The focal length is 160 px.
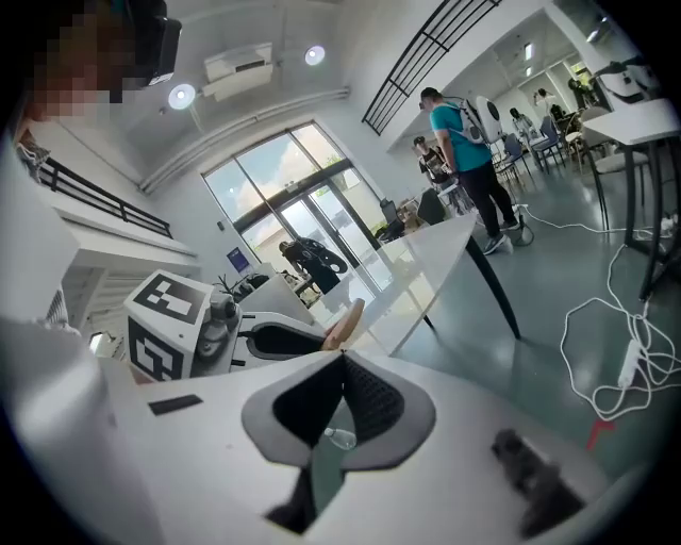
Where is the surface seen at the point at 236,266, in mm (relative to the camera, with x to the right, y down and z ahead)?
(-2210, -79, 2917)

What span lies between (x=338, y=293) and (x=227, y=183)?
4306 millimetres

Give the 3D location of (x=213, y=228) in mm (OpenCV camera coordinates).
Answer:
(-2791, -896, 2787)

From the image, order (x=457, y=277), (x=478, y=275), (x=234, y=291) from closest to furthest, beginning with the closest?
(x=478, y=275) → (x=457, y=277) → (x=234, y=291)

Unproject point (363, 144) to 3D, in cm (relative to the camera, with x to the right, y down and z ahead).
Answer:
(54.3, -372.0, 399.3)

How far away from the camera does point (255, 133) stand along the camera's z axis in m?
3.065

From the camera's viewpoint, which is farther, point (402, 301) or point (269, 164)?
point (269, 164)

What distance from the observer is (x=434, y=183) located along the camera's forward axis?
231.0 cm

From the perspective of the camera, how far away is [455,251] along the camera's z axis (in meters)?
0.357

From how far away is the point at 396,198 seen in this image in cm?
419.5

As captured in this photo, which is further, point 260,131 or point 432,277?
point 260,131

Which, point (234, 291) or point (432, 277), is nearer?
point (432, 277)

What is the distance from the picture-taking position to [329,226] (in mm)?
3890

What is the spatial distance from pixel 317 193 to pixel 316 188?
0.406 feet

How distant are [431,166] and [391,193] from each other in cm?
209.9

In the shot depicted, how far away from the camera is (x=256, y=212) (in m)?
3.315

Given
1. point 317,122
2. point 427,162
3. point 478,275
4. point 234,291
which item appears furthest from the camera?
point 317,122

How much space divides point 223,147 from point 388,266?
15.964 ft

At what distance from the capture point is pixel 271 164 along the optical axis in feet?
11.503

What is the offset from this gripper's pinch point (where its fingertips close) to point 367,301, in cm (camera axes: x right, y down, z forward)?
(7.6, 4.1, 36.8)

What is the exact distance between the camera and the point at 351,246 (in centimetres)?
405.2

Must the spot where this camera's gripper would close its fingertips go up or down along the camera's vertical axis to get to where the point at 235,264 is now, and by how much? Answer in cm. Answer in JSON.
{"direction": "up", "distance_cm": 17.6}

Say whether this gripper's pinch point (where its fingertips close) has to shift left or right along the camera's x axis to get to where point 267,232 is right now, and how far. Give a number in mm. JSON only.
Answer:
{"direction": "left", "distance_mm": 1767}

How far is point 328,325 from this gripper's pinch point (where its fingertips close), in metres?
0.431

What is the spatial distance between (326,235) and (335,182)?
5.051 feet

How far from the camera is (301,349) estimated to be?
0.174 m

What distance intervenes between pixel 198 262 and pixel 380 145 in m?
5.756
